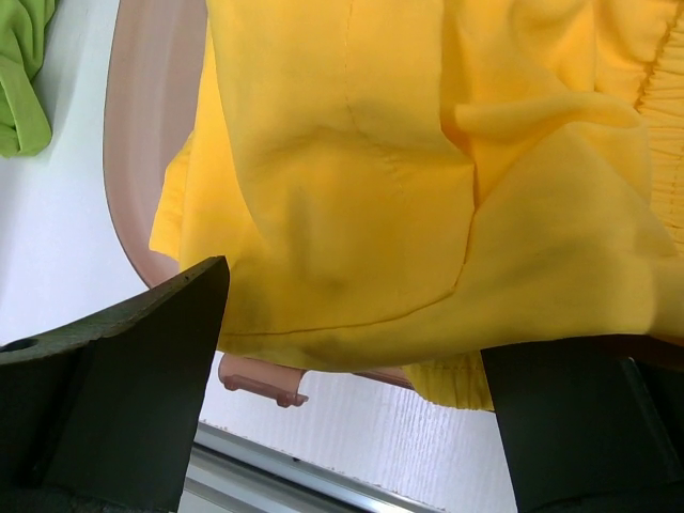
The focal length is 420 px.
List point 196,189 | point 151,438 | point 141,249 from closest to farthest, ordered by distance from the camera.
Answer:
1. point 151,438
2. point 196,189
3. point 141,249

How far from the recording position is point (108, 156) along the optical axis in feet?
0.69

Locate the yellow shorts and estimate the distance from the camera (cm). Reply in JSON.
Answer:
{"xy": [426, 160], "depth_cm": 10.0}

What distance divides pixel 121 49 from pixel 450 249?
215 mm

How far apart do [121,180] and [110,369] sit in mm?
168

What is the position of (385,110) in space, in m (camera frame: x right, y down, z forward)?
(0.009, -0.034, 0.094)

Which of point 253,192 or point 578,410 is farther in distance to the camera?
point 253,192

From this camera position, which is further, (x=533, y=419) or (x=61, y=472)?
(x=533, y=419)

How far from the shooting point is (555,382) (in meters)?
0.09

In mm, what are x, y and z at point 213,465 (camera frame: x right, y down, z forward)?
(-103, 160, 302)

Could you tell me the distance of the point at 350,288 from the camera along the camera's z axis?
109 millimetres

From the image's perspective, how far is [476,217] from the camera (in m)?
0.10

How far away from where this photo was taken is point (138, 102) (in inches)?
8.57

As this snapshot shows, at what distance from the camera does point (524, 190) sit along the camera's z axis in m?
0.09

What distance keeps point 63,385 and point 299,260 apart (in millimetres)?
63

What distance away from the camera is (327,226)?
10.8cm

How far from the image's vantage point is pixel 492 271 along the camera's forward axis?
0.301ft

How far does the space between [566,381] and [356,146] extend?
0.07 metres
